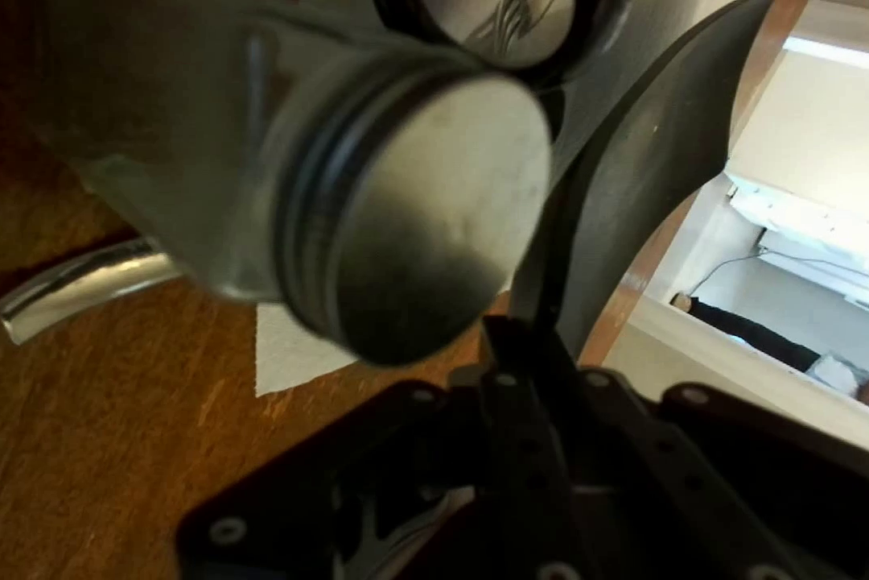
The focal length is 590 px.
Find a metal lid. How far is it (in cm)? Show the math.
Position in the image: (413, 230)
Edges: (356, 354), (480, 76)
Size in pixels = sqrt((480 - 356)^2 + (354 - 76)^2) = 304 px
True size ≈ 3.9 cm
Distance = focal length * true size / size in pixels = 590 * 3.9 / 304 = 7.6 cm
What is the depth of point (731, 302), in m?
4.163
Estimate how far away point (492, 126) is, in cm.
7.8
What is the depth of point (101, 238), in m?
0.154
